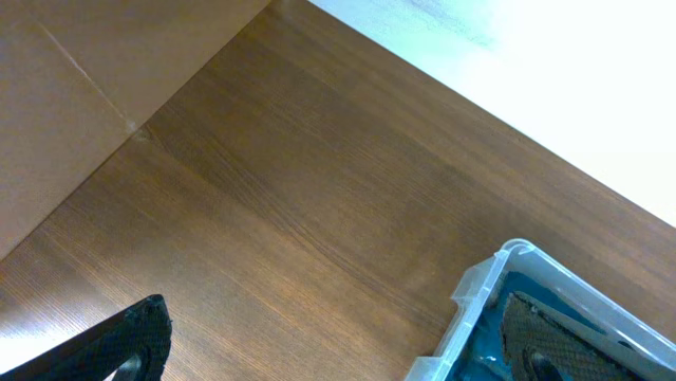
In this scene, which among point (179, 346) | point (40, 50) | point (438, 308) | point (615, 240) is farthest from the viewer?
point (615, 240)

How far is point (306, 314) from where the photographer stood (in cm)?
51.2

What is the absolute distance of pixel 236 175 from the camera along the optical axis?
0.572 meters

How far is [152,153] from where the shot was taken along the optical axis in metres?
0.570

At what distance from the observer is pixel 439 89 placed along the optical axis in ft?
2.200

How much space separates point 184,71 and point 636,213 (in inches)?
33.80

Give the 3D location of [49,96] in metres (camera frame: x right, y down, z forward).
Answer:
(-0.354, -0.115, 0.413)

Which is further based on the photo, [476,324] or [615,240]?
[615,240]

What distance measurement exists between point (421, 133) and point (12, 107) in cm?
57.9

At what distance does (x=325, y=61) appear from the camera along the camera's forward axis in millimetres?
665

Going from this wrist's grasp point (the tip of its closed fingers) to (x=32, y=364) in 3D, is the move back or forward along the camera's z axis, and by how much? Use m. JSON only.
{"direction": "back", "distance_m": 0.035}

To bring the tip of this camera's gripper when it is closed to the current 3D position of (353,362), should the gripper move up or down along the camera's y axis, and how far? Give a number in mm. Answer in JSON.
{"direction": "down", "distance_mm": 215}

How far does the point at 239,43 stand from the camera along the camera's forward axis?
2.162ft

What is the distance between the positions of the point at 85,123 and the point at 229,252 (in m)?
0.274

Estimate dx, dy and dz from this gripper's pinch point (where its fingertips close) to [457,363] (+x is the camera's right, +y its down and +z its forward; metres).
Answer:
(0.151, 0.185, 0.338)

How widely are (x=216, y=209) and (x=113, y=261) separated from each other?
165 millimetres

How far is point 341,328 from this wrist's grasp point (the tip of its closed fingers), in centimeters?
44.9

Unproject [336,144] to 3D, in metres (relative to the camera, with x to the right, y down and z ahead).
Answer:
(-0.006, -0.083, 0.609)

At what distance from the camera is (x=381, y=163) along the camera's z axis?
60.6 cm

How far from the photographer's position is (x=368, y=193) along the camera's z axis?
1.919ft

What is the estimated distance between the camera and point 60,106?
434mm

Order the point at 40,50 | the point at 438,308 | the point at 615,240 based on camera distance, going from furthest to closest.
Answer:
the point at 615,240, the point at 438,308, the point at 40,50

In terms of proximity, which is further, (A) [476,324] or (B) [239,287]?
(B) [239,287]

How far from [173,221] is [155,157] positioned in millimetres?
118

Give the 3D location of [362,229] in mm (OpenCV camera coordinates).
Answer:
(37, 61, 564)

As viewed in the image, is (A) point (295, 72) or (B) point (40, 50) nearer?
(B) point (40, 50)
